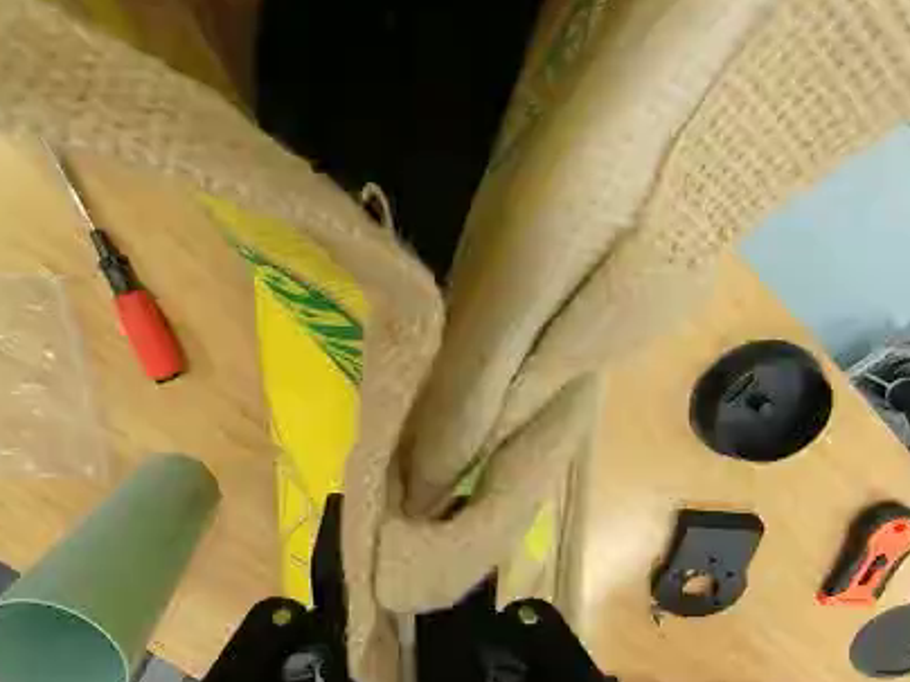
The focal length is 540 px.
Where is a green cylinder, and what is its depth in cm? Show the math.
Position in the image: (125, 566)
Opposite edges: (64, 538), (152, 632)
Size in pixels = √((152 - 64)² + (632 - 538)²) = 129 px
Real size ≈ 7.8 cm
Depth = focal length · real size / size in pixels = 540 · 7.8 / 129 = 32.7 cm
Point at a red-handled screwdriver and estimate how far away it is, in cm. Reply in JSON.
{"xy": [147, 322], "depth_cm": 38.0}
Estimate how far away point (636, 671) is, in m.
0.509
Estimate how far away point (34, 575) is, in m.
0.300
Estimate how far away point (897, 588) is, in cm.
46.0
